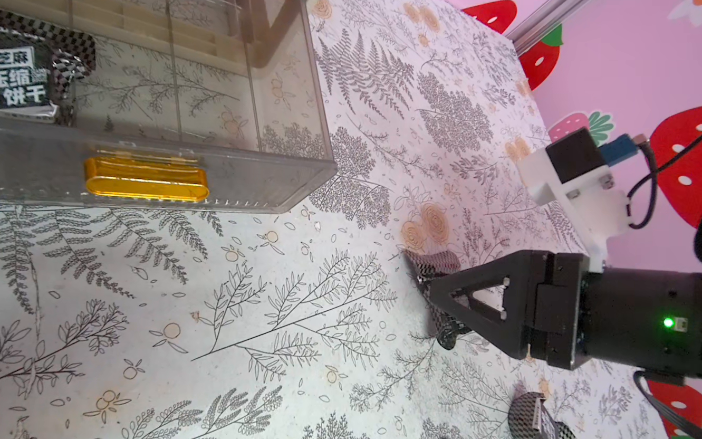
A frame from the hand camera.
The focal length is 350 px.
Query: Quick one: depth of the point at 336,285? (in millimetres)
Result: 258
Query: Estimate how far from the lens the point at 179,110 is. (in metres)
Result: 0.217
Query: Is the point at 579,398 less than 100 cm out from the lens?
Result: yes
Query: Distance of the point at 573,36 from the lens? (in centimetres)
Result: 71.1
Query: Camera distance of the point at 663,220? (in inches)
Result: 23.9
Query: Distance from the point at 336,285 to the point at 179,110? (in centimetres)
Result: 15.3
